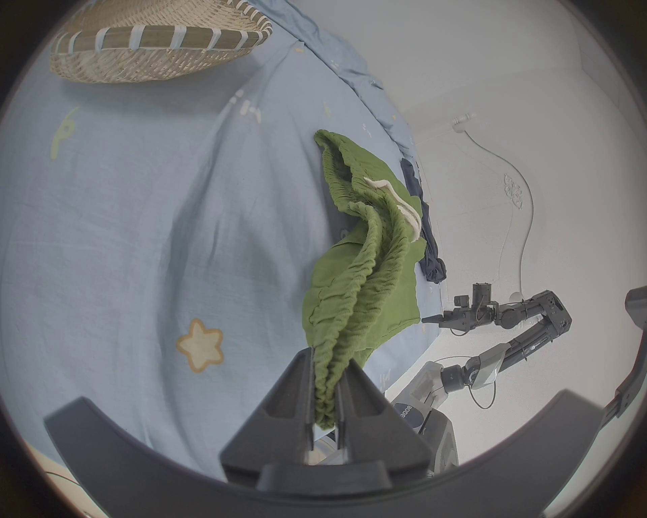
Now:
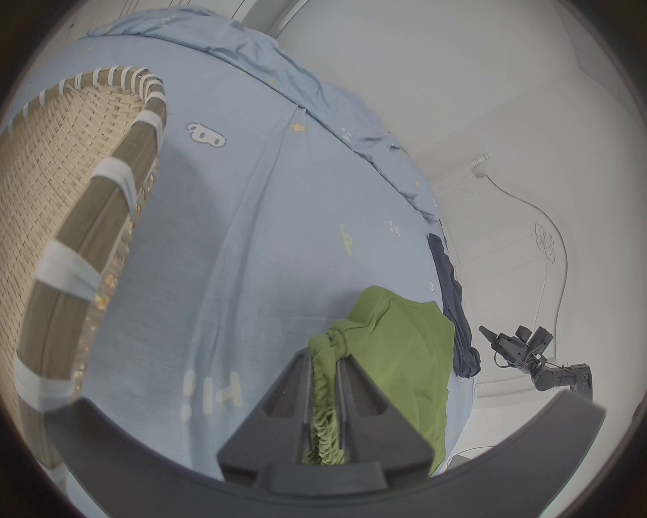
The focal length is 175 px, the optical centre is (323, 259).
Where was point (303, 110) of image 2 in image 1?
[302, 43]
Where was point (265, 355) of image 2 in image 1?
[275, 115]
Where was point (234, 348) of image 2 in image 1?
[260, 102]
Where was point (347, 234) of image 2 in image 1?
[327, 106]
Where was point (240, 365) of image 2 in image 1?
[261, 109]
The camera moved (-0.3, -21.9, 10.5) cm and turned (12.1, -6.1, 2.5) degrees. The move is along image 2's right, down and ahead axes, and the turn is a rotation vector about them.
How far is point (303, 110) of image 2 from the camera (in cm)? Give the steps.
Same point in image 1: (302, 43)
Lens distortion: too large to triangulate
Depth: about 33.3 cm
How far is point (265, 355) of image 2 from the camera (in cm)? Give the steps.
Same point in image 1: (275, 115)
Lens distortion: too large to triangulate
Depth: about 12.3 cm
